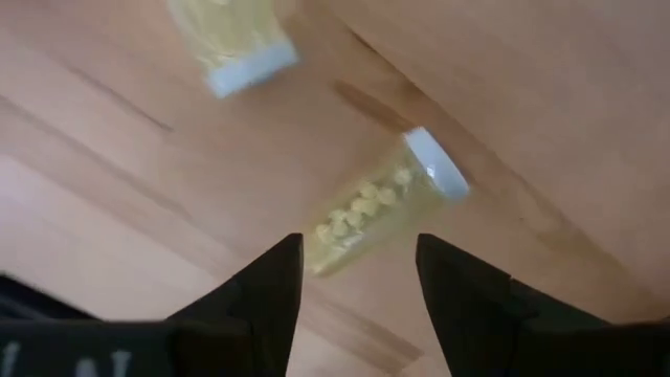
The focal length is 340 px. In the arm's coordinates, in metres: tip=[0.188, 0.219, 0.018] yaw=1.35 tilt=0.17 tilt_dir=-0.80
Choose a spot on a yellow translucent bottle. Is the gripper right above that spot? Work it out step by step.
Yellow translucent bottle: pixel (382, 204)
Going straight down, the gripper lands at: (367, 210)
Offset right in the picture ≈ 0.005 m
Offset up in the picture ≈ 0.003 m
Picture right, in the arm's axes = (cos(yaw), sin(yaw)) = (cos(1.35), sin(1.35)) = (0.219, 0.976)
Picture up, in the arm's axes = (-sin(yaw), cos(yaw)) = (-0.976, 0.219)
Move = offset right · picture right + offset up · picture up = 0.005 · (0.219, 0.976) + 0.003 · (-0.976, 0.219) = (-0.002, 0.006) m
Target = tip + move = (0.188, 0.219) + (-0.002, 0.006) = (0.186, 0.225) m
Distance to move = √((-0.002)² + 0.006²) = 0.006 m
Lined up (within 0.02 m)? 0.006 < 0.02, so yes
